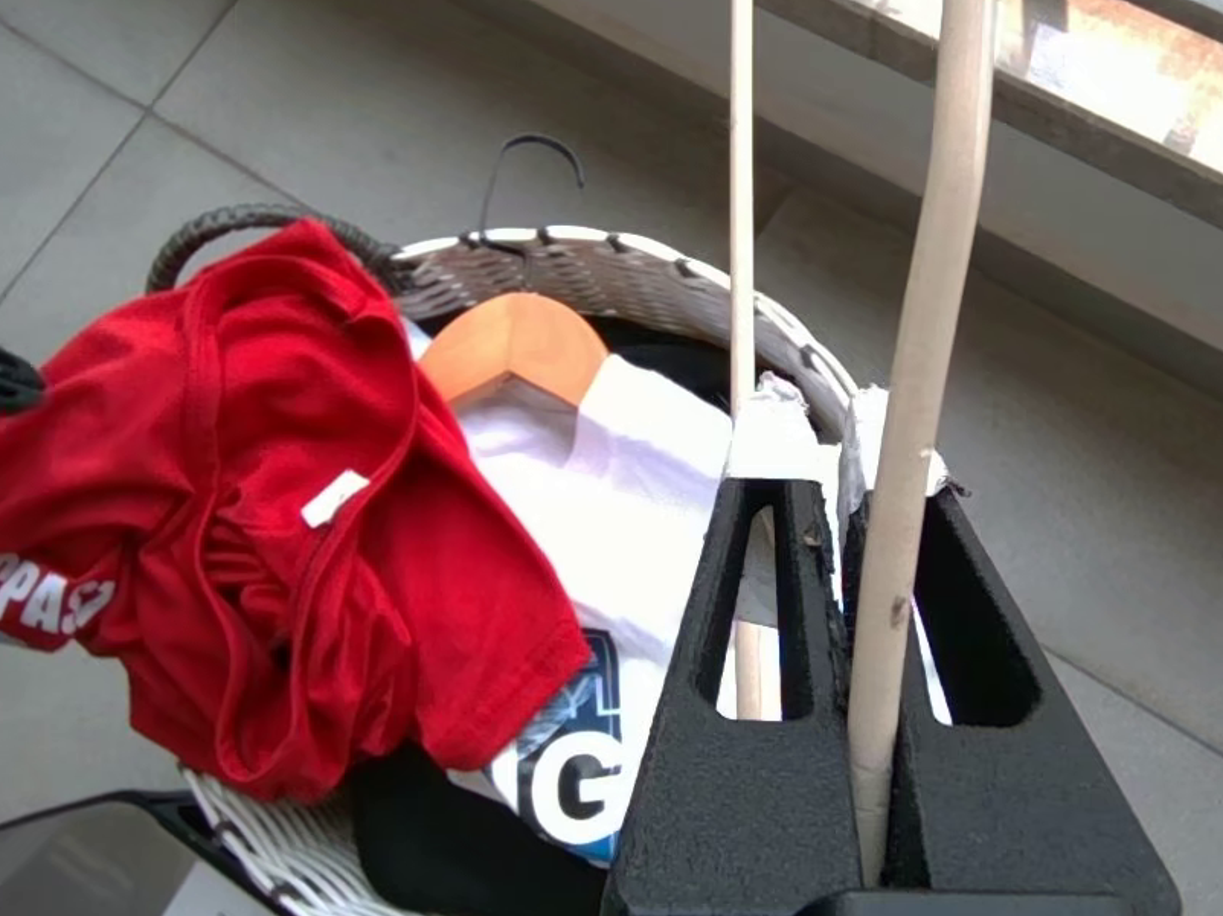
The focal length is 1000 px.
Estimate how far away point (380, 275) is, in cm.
51.2
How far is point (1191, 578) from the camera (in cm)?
73.3
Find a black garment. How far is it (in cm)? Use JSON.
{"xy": [456, 861], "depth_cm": 44.8}
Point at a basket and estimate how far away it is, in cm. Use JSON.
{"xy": [619, 275], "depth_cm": 50.0}
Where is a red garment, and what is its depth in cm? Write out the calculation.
Pixel: (90, 523)
Edge pixels: (63, 348), (329, 789)
Size in the image = sqrt((329 - 63)**2 + (789 - 348)**2) = 515 px
Real size ~ 21.9 cm
Distance from the camera = focal length * real size / size in the image = 1000 * 21.9 / 515 = 42.5 cm
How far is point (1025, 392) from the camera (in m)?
0.782
